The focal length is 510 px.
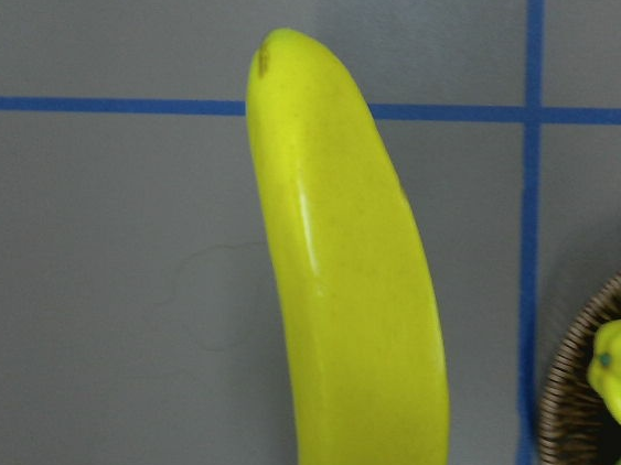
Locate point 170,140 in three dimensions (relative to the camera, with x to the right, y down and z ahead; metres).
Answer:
(-0.106, -0.070, 0.390)

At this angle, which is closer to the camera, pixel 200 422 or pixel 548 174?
pixel 548 174

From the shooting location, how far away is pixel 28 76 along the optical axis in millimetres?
416

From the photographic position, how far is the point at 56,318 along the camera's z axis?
400 millimetres

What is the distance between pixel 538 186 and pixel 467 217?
0.051 metres

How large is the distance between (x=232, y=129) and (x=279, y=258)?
27.7 cm

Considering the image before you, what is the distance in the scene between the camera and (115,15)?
1.324ft

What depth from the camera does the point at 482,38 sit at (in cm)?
34.7

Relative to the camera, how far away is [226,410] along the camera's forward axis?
36.9 cm

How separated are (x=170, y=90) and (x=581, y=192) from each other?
0.303 metres

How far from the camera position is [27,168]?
410mm

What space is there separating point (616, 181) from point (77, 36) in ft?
1.347

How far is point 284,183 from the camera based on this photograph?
122 mm

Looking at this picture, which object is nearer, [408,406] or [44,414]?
[408,406]

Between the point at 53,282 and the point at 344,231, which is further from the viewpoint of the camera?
the point at 53,282

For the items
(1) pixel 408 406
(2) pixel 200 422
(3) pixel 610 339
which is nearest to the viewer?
(1) pixel 408 406

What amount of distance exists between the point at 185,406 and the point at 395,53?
296 mm

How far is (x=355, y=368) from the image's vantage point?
0.114 m

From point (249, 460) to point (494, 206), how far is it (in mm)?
249

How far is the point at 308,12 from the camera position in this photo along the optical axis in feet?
1.237

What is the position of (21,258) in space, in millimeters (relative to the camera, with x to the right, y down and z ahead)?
(-228, 20, 405)

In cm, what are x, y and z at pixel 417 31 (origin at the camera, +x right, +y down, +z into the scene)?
(7.5, -14.2, 35.8)

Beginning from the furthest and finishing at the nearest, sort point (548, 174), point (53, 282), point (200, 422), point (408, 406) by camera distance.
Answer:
point (53, 282), point (200, 422), point (548, 174), point (408, 406)
